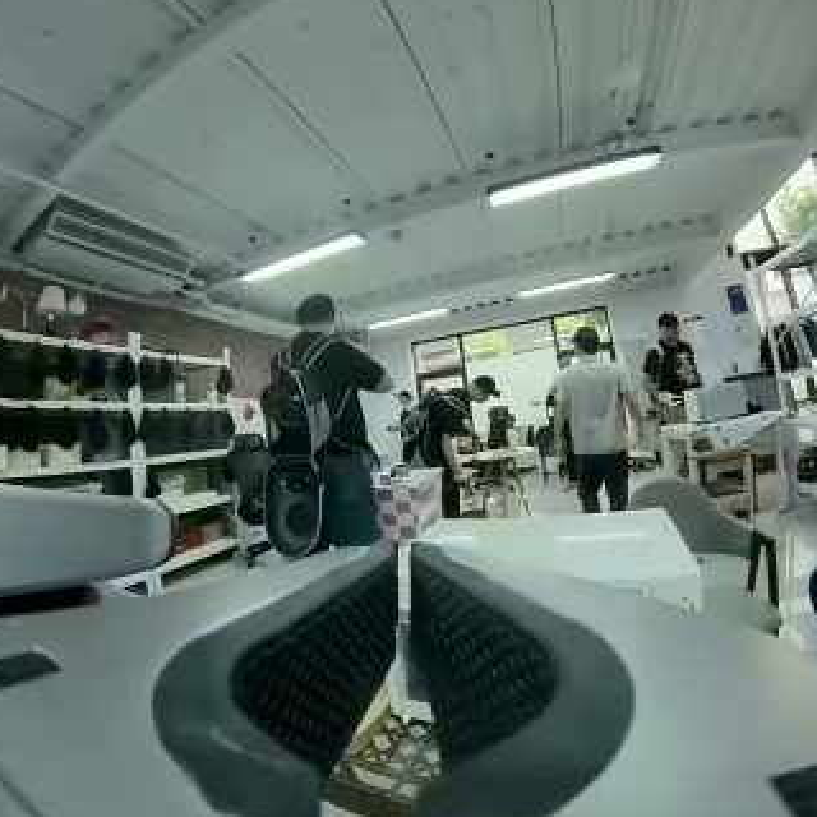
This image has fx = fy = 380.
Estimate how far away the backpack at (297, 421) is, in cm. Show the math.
True size ≈ 44.1 cm
Endpoints: (297, 363), (297, 455)
Size in pixels = 455 - 363 = 92 px
Depth = focal length · true size / size in pixels = 380 · 44.1 / 92 = 182.2 cm
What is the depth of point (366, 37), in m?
1.59
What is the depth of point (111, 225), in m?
2.39
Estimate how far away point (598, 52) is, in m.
1.71
